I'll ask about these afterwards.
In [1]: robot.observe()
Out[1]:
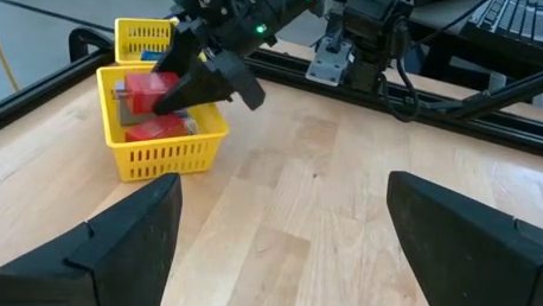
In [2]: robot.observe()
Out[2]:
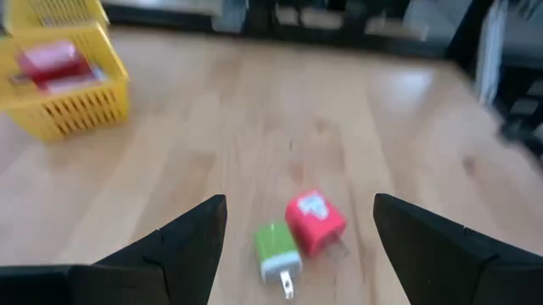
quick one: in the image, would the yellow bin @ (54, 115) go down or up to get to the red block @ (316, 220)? down
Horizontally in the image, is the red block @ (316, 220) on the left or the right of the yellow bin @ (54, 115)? right
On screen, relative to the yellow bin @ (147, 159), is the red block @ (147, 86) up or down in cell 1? up
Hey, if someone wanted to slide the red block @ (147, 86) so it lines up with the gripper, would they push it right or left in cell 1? right
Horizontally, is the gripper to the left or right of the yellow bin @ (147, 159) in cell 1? right
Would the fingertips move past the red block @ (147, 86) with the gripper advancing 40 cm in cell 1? yep
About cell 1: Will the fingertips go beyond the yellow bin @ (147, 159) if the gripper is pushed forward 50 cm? yep
